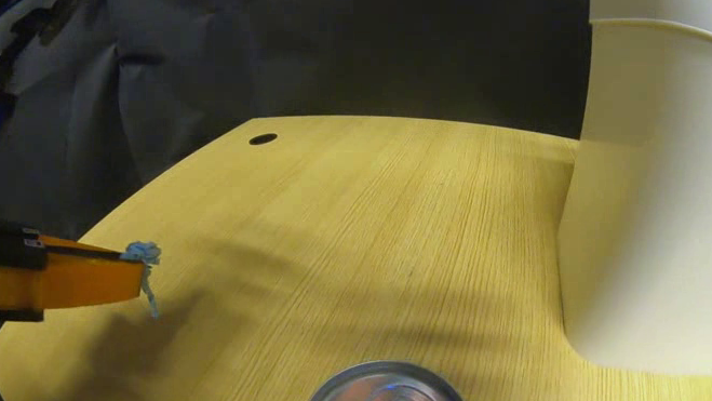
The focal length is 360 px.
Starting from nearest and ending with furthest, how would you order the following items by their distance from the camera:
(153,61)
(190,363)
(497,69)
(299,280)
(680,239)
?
(680,239)
(190,363)
(299,280)
(497,69)
(153,61)

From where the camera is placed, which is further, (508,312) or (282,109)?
(282,109)

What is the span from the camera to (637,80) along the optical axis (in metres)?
0.125

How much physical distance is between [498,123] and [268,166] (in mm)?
393

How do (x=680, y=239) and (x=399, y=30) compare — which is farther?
(x=399, y=30)

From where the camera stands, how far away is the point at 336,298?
276mm

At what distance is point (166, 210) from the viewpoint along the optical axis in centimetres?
46.8

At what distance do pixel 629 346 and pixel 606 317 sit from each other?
3.6cm

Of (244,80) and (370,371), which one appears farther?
(244,80)

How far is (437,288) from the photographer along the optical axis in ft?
0.888

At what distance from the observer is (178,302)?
295 mm

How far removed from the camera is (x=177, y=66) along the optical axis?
66.2 centimetres

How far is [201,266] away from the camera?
1.116ft

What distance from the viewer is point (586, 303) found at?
181 millimetres

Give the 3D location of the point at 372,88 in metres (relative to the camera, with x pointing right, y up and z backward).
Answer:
(0.025, 0.244, -0.626)

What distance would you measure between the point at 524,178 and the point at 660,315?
0.969 feet

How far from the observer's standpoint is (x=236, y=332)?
256mm

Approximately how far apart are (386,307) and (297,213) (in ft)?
0.607

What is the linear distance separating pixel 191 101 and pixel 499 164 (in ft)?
2.205

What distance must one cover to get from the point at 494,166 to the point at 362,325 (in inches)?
12.28

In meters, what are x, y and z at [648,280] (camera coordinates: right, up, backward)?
(0.158, -0.039, -0.133)

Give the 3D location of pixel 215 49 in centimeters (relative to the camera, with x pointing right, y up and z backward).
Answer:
(-31.8, 40.6, -67.0)

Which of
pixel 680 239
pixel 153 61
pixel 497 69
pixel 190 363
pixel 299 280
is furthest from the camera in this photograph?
pixel 153 61
